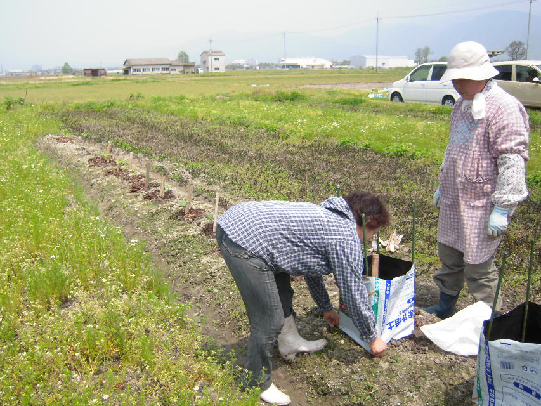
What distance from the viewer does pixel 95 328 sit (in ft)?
9.90

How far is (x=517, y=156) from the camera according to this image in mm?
2677

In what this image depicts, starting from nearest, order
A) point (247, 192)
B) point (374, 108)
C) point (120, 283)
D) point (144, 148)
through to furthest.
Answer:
point (120, 283), point (247, 192), point (144, 148), point (374, 108)

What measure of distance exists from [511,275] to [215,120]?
1112cm

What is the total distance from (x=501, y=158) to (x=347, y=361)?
1.59m

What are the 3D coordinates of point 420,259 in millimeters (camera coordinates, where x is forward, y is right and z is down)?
(4436, 1474, 551)

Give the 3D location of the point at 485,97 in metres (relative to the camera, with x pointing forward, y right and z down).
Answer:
(2.80, 1.33, -0.65)

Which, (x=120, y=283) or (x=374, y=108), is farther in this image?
(x=374, y=108)

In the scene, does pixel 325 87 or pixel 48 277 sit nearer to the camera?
pixel 48 277

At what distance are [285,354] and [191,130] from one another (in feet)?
32.2

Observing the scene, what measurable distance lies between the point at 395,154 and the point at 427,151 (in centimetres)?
58

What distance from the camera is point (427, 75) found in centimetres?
1543

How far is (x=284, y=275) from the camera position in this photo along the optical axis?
8.91 feet

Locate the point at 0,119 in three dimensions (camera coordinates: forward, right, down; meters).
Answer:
(14.52, -9.10, -2.81)

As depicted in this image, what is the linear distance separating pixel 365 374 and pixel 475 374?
0.63 m

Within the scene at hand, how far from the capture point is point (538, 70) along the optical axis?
12802 mm

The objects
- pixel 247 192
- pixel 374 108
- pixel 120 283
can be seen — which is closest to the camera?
pixel 120 283

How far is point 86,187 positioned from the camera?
739cm

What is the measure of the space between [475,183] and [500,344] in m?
1.09

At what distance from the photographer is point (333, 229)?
7.47 feet

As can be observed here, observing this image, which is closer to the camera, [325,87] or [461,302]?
[461,302]

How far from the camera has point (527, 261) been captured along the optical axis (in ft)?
14.4

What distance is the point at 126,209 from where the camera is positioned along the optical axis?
237 inches
